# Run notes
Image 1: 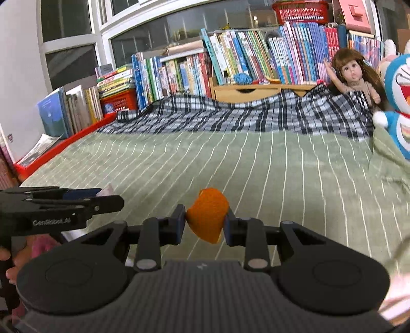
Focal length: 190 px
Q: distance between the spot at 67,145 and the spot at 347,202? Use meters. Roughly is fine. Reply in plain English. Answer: The distance separating the spot at 67,145 and the spot at 347,202 is roughly 0.84 meters.
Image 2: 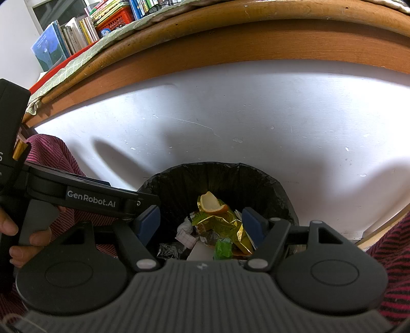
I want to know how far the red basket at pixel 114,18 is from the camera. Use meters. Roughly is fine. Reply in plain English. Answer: The estimated depth of the red basket at pixel 114,18 from the camera is 0.63 meters.
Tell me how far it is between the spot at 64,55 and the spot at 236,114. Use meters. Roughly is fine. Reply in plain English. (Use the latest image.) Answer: In the real scene, the spot at 64,55 and the spot at 236,114 are separated by 0.77 meters, point to point.
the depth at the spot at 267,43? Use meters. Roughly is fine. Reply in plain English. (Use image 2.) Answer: Judging by eye, the spot at 267,43 is 0.14 meters from the camera.
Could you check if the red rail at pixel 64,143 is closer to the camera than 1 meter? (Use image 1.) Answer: yes
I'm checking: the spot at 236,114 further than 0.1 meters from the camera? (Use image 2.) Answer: yes
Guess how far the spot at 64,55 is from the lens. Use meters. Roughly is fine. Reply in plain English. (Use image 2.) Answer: Measured from the camera, the spot at 64,55 is 0.53 meters away.
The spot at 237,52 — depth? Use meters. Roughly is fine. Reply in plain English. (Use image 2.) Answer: Judging by eye, the spot at 237,52 is 0.16 meters from the camera.
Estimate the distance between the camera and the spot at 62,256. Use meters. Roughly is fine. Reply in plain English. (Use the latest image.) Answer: The depth of the spot at 62,256 is 0.05 meters.
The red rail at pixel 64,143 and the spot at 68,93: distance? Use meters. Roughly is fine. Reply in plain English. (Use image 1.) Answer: The estimated distance from the spot at 68,93 to the red rail at pixel 64,143 is 0.33 meters.
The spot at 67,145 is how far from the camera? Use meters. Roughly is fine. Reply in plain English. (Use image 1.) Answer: The spot at 67,145 is at a depth of 0.60 meters.
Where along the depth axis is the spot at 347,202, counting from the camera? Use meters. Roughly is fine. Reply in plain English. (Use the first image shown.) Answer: The spot at 347,202 lies at roughly 0.21 meters from the camera.
